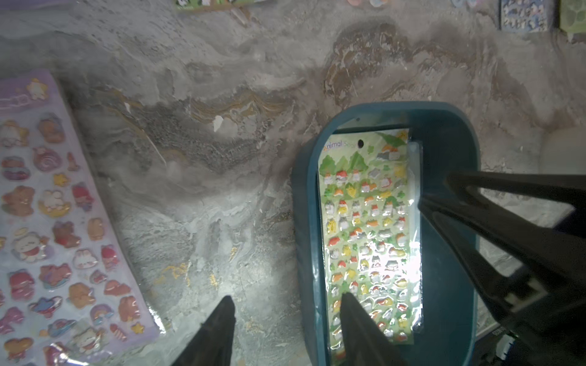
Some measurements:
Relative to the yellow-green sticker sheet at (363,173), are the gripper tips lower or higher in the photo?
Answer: Lower
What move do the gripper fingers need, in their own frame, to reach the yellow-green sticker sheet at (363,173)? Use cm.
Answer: Right by 7.1 cm; up by 1.2 cm; forward by 11.4 cm
